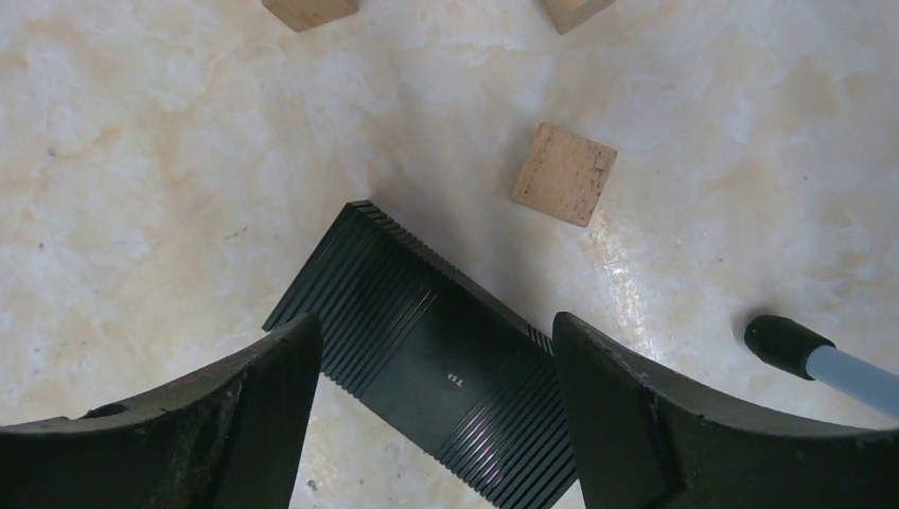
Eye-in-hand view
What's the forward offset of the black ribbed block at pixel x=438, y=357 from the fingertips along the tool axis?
0.7 cm
